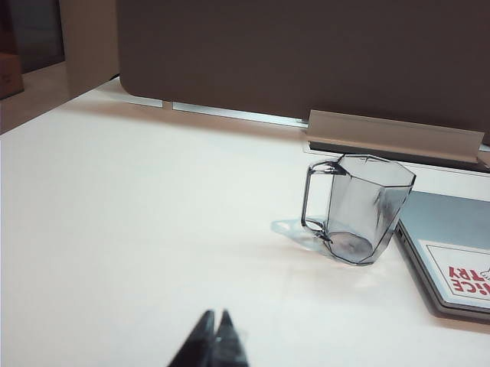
Prompt: how far sideways is the cup located at (371, 186) from the tool tip
Give it in centimeters.
Response: Right by 12.1 centimetres.

Prompt: how far sideways is the laptop located at (442, 231) from the tool tip
Give it in centimeters.
Response: Right by 23.8 centimetres.

Prompt: how far sideways is the handle located at (334, 166) from the tool tip
Give it in centimeters.
Response: Right by 9.3 centimetres.

Prompt: How far does the arm still need to advance before the fingertips are even with the handle located at (334, 166) in centimeters?
Response: 26.2 centimetres.

Prompt: How far is the cup located at (371, 186) beyond where the jaws currently end, along the gripper axis in centimeters?
Response: 22.5 centimetres.

Prompt: Tell me the along-axis distance from the gripper's tips to the laptop located at (442, 231). Give it in centimeters.
Response: 28.0 centimetres.

